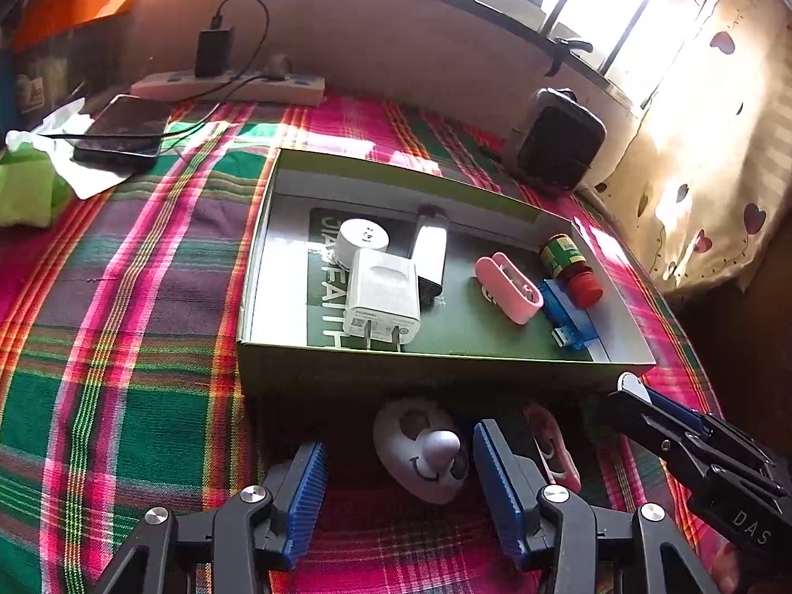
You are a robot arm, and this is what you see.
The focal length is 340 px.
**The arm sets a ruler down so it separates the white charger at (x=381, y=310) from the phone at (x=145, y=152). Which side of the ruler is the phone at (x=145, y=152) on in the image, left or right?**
Left.

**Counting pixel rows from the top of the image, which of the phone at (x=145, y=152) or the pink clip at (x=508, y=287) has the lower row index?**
The phone.

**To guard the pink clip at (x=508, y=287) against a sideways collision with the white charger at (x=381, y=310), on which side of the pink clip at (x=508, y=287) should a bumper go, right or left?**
Left.

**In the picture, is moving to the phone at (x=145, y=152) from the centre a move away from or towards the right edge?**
Away from.

